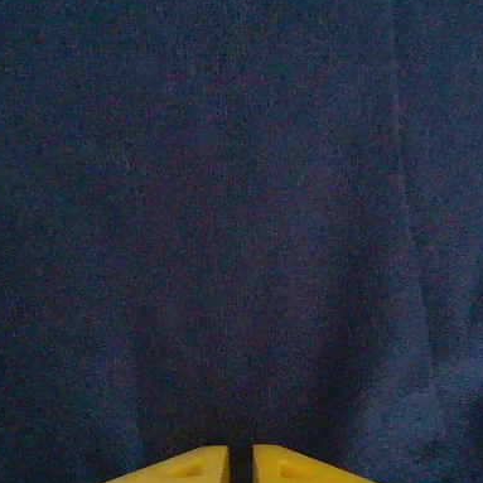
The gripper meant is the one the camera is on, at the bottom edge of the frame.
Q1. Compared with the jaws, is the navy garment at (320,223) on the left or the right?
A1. right

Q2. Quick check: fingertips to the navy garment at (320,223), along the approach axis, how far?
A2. about 16 mm

